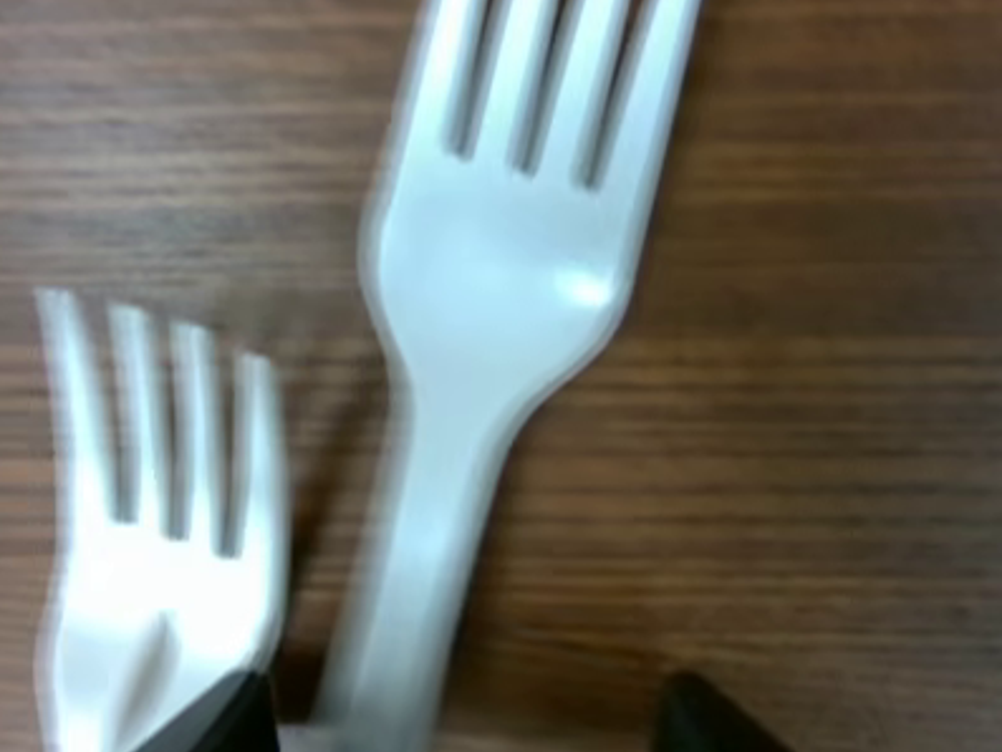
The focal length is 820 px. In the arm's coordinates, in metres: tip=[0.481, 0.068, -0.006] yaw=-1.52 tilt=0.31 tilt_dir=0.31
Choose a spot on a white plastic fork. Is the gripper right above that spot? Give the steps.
White plastic fork: pixel (165, 606)
Where the gripper would land: (470, 684)
Error right in the image ≈ -0.038 m
Error up in the image ≈ 0.009 m
Image right, in the arm's axes = (cos(yaw), sin(yaw)) = (cos(-1.52), sin(-1.52)) = (0.051, -0.999)
Image up, in the arm's axes = (-sin(yaw), cos(yaw)) = (0.999, 0.051)
Move = error right × image right + error up × image up = -0.038 × (0.051, -0.999) + 0.009 × (0.999, 0.051) = (0.007, 0.038) m
Target = tip + move = (0.481, 0.068) + (0.007, 0.038) = (0.488, 0.106) m
Length of the move = √(0.007² + 0.038²) = 0.039 m
Lined up (within 0.02 m)? 0.039 ≥ 0.02, so no
